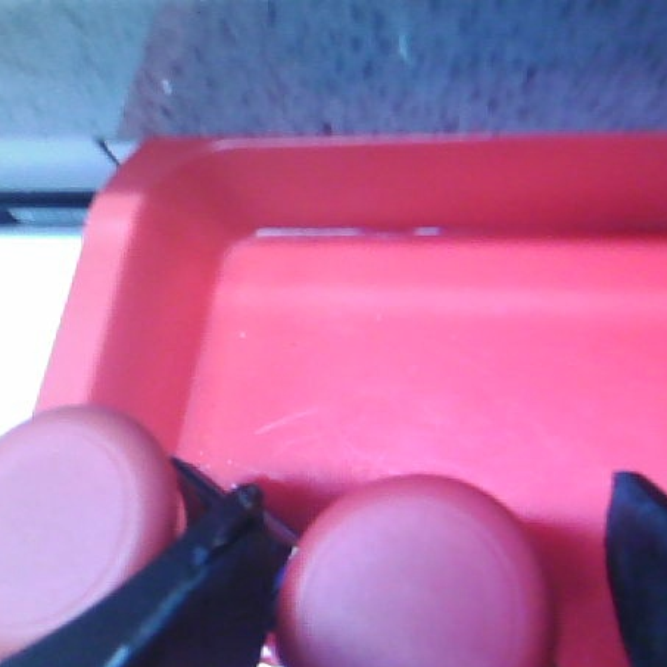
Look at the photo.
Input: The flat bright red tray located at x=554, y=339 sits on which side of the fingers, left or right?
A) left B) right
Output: B) right
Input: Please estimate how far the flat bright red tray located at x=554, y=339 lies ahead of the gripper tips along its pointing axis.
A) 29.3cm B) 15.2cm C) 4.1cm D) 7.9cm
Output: D) 7.9cm
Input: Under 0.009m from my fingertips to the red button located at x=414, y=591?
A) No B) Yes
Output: A) No
